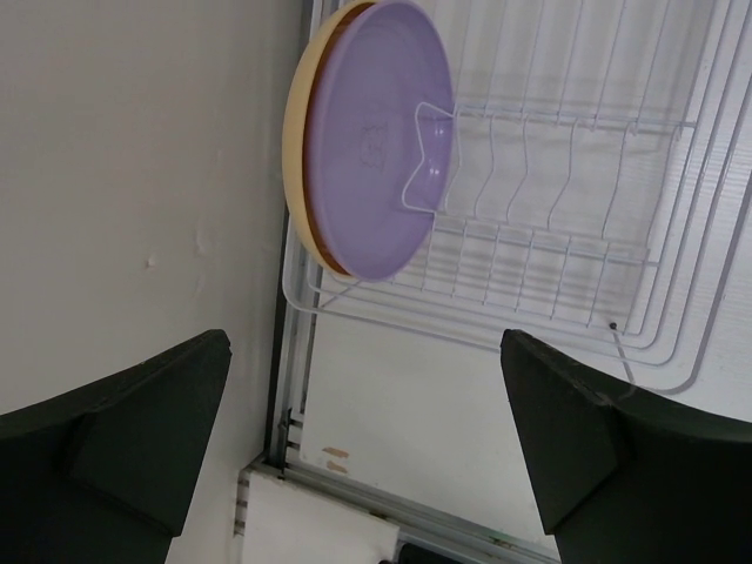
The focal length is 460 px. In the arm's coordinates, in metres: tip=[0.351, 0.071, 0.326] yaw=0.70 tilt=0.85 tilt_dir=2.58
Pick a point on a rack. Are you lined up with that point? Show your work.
Rack: at (576, 232)
Spot straight below the gripper: (479, 277)
Gap right in the picture ≈ 0.084 m
Gap up in the picture ≈ 0.041 m
Picture right, in the arm's axes = (cos(yaw), sin(yaw)) = (cos(0.70), sin(0.70)) = (0.765, 0.644)
Picture up, in the arm's axes = (-sin(yaw), cos(yaw)) = (-0.644, 0.765)
Move = gap right × picture right + gap up × picture up = 0.084 × (0.765, 0.644) + 0.041 × (-0.644, 0.765) = (0.038, 0.085) m
New position = tip + move = (0.351, 0.071) + (0.038, 0.085) = (0.389, 0.156) m
Distance to move = √(0.038² + 0.085²) = 0.093 m
Lined up (within 0.02 m)? 0.093 ≥ 0.02, so no
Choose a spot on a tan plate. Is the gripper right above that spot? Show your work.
Tan plate: at (314, 58)
Spot straight below the gripper: (479, 277)
Gap right in the picture ≈ -0.070 m
Gap up in the picture ≈ 0.137 m
Picture right, in the arm's axes = (cos(yaw), sin(yaw)) = (cos(0.70), sin(0.70)) = (0.765, 0.644)
Picture up, in the arm's axes = (-sin(yaw), cos(yaw)) = (-0.644, 0.765)
Move = gap right × picture right + gap up × picture up = -0.070 × (0.765, 0.644) + 0.137 × (-0.644, 0.765) = (-0.142, 0.060) m
New position = tip + move = (0.351, 0.071) + (-0.142, 0.060) = (0.209, 0.131) m
Distance to move = √((-0.142)² + 0.060²) = 0.154 m
Lined up (within 0.02 m)? 0.154 ≥ 0.02, so no
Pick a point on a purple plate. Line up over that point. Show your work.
Purple plate: at (388, 67)
Spot straight below the gripper: (479, 277)
Gap right in the picture ≈ -0.055 m
Gap up in the picture ≈ 0.161 m
Picture right, in the arm's axes = (cos(yaw), sin(yaw)) = (cos(0.70), sin(0.70)) = (0.765, 0.644)
Picture up, in the arm's axes = (-sin(yaw), cos(yaw)) = (-0.644, 0.765)
Move = gap right × picture right + gap up × picture up = -0.055 × (0.765, 0.644) + 0.161 × (-0.644, 0.765) = (-0.146, 0.088) m
New position = tip + move = (0.351, 0.071) + (-0.146, 0.088) = (0.205, 0.159) m
Distance to move = √((-0.146)² + 0.088²) = 0.170 m
Lined up before moving (within 0.02 m)? 0.170 ≥ 0.02, so no
